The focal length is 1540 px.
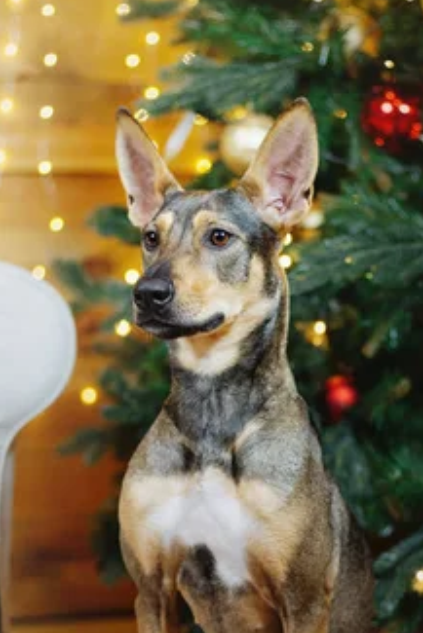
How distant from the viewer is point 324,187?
2.85m

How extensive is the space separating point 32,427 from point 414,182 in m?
1.36

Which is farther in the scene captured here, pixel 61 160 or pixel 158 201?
pixel 61 160

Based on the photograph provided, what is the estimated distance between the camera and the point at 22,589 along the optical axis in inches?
144

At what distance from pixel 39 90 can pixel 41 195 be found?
25 cm

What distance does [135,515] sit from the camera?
2103 millimetres

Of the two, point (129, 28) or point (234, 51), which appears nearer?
point (234, 51)

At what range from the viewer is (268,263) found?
6.96ft

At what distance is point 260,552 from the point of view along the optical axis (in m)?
2.06

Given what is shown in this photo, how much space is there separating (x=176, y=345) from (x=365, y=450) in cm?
70

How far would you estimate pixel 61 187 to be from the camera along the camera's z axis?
3.70 m

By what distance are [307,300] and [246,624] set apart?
724 millimetres

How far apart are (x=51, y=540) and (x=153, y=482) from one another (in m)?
1.67

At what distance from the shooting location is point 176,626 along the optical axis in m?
2.18

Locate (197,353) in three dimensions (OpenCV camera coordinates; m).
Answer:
(-0.02, 0.05, 2.10)

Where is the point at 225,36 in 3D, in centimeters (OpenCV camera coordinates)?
(2, -49, 270)

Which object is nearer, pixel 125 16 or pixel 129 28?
pixel 125 16

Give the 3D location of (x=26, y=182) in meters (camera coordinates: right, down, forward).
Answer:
(-0.44, -0.32, 3.68)

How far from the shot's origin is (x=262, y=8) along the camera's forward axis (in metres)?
2.90

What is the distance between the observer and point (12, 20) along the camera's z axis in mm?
3666

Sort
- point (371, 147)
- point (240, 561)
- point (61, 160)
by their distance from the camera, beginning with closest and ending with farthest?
point (240, 561) → point (371, 147) → point (61, 160)

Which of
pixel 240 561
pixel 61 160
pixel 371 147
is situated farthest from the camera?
pixel 61 160

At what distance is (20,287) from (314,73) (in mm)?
680
